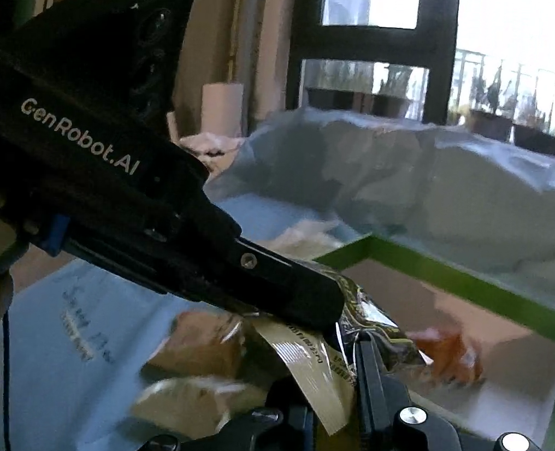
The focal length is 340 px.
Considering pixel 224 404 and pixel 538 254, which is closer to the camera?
pixel 224 404

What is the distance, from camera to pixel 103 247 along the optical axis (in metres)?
0.099

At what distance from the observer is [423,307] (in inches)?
13.91

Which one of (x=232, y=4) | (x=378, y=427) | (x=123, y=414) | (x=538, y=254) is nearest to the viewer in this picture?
(x=378, y=427)

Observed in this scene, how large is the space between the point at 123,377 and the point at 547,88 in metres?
1.417

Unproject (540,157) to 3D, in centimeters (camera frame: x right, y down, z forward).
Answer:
(51.4, -15.6, 51.9)

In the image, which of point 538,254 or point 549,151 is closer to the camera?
point 538,254

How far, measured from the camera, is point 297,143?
0.769 metres

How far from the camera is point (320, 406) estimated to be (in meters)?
0.086

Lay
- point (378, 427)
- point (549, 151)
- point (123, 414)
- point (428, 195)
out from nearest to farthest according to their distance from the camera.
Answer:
point (378, 427), point (123, 414), point (428, 195), point (549, 151)

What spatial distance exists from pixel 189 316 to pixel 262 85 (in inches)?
50.15

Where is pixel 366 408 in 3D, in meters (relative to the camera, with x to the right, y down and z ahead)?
(0.022, 0.048, 0.078)

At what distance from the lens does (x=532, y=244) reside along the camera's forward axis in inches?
17.54

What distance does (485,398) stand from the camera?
22.8 cm

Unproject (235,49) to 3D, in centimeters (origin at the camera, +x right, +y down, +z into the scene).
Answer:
(-19.8, -72.3, 125.9)

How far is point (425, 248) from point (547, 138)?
93.5cm

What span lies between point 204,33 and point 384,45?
77.2 centimetres

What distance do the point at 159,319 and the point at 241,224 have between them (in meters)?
0.279

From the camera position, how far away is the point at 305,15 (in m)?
1.275

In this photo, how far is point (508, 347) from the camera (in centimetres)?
27.9

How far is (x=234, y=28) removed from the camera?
1.226 meters

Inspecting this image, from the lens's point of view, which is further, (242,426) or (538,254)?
(538,254)

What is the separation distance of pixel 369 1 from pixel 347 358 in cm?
147.1
